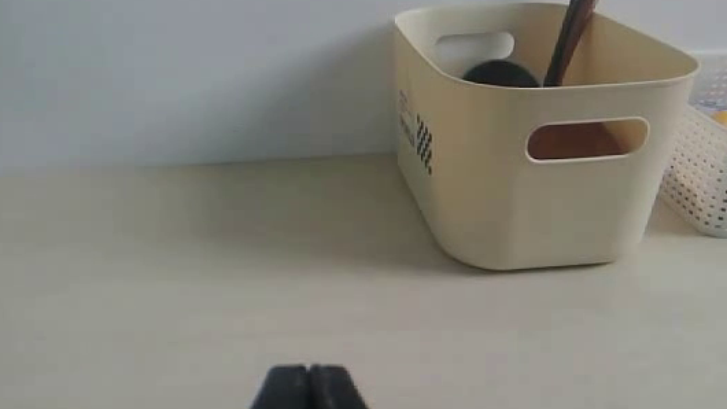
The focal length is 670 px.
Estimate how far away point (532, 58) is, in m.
0.646
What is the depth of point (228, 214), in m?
0.595
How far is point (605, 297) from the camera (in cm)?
47.1
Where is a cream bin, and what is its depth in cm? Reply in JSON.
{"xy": [531, 190], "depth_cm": 45.5}
